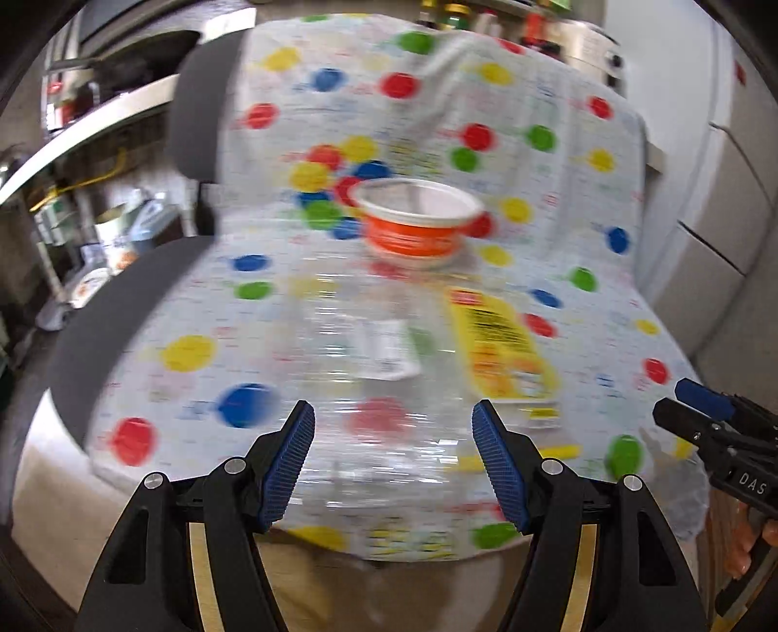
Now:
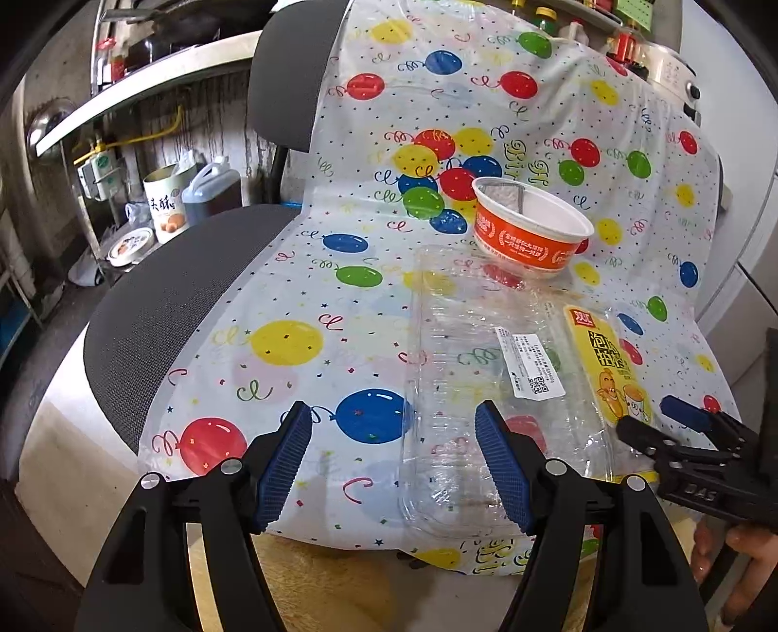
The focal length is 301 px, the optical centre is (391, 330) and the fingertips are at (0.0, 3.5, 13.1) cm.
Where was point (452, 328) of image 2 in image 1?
[323, 324]
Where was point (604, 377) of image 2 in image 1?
[483, 353]
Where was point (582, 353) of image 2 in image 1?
[457, 332]
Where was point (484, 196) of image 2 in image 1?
[360, 198]
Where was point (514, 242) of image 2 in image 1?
[391, 237]
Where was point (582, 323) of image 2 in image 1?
[464, 303]
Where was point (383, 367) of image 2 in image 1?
[261, 365]
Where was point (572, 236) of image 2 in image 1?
[448, 220]
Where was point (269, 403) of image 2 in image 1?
[173, 402]
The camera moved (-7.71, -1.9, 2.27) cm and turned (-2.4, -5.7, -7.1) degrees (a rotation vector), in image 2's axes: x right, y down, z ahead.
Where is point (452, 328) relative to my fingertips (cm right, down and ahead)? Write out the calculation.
In image 1: (323, 324)
Lens distortion: small
Without the rotation = (323, 324) rotated by (2.4, 5.7, 7.1) degrees = (356, 305)
Parallax in x = 356 − 452 = -96 px
Pixels from centre = 356 − 391 = -35 px
Depth = (focal length × move right − pixels from centre × move ahead) ÷ parallax = (301 × (-7.71) − (-35) × 2.27) ÷ (-96) = (-2320.71 − (-79.45)) ÷ (-96) = -2241.26 ÷ (-96) = 23.3 cm
Right of the camera = (x − centre x) × depth ÷ focal length = (452 − 391) × 23.3 ÷ 301 = 4.7 cm
Down from the camera = (y − centre y) × depth ÷ focal length = (328 − 330) × 23.3 ÷ 301 = -0.2 cm
Offset = (right, down, depth) − fingertips = (4.7, -0.2, 23.3) − (0.0, 3.5, 13.1) = (4.7, -3.7, 10.2) cm
Between the fingers? no
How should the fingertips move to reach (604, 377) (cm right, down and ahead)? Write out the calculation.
In image 1: (483, 353)
Lens distortion: too large to triangulate
Estimated depth ≈ 19.0 cm
Right of the camera ≈ 16.7 cm
Down from the camera ≈ 3.7 cm
Offset = (right, down, depth) − fingertips = (16.7, 3.7, 19.0) − (0.0, 3.5, 13.1) = (16.7, 0.2, 5.9) cm
Between the fingers? no
